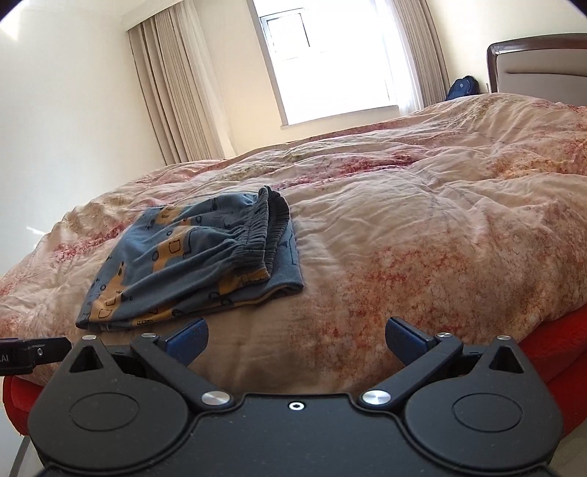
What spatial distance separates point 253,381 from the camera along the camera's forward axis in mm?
174

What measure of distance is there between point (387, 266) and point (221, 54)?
3059 millimetres

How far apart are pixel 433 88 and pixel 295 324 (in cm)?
303.7

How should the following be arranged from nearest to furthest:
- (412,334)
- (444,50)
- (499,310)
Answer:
(412,334) → (499,310) → (444,50)

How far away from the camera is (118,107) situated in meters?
1.87

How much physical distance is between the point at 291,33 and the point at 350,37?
748 mm

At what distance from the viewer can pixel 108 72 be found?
1673mm

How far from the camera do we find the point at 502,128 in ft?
1.17

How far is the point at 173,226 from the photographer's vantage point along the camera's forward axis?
0.930 feet

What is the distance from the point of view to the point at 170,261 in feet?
0.76

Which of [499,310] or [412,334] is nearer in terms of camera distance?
[412,334]

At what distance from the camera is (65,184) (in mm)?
1293

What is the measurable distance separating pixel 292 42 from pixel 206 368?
3.72 meters

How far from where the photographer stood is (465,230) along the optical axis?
18.6 cm

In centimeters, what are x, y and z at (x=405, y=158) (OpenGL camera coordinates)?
(17.0, 15.0, -39.1)

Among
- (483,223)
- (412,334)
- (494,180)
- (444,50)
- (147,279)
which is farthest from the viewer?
(444,50)

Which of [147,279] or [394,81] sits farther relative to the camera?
[394,81]

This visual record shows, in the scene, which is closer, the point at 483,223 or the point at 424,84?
the point at 483,223

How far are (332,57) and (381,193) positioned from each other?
3518mm

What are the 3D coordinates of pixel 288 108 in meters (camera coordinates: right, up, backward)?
(-0.098, 1.566, -2.679)

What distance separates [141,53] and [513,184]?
11.094ft

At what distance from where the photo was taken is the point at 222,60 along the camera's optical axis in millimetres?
2279

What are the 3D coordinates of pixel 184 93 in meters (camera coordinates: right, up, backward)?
(-1.157, 1.644, -2.303)
